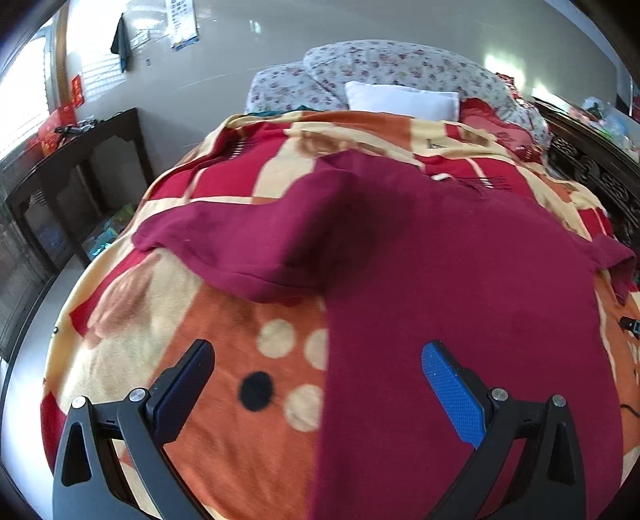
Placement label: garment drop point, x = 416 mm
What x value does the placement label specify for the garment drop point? The label specifies an x value of 416 mm for the garment drop point.
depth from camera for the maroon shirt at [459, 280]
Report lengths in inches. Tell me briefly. That's 8.4 in.
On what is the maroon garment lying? The maroon garment is lying on a multicoloured blanket spread over the bed.
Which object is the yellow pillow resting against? The pillow is white; it rests against the headboard.
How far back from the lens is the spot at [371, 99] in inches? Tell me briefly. The depth is 26.4 in.
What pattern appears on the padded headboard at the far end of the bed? A small floral print
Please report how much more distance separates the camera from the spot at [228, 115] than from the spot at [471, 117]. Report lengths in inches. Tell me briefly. The spot at [228, 115] sits 17.7 in further back.
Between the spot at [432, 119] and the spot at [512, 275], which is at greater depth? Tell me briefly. The farther one is the spot at [432, 119].
